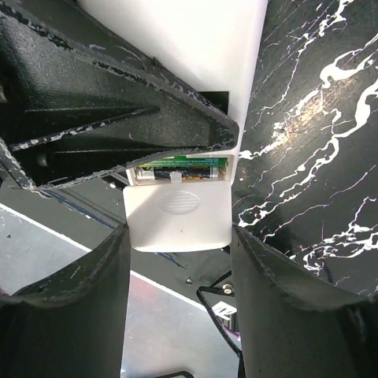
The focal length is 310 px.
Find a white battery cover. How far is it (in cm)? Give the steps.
Location: (178, 220)
Edge pixels: (126, 220), (230, 213)
Apparent size = √((230 − 126)² + (220 − 213)²) = 104 px
Real size ≈ 4.9 cm
Depth = focal length × real size ÷ apparent size = 310 × 4.9 ÷ 104 = 14.6 cm
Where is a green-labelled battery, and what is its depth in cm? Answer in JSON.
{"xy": [194, 161], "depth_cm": 14.2}
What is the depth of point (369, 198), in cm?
31.7
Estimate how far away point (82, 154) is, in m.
0.119
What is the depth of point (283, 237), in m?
0.366
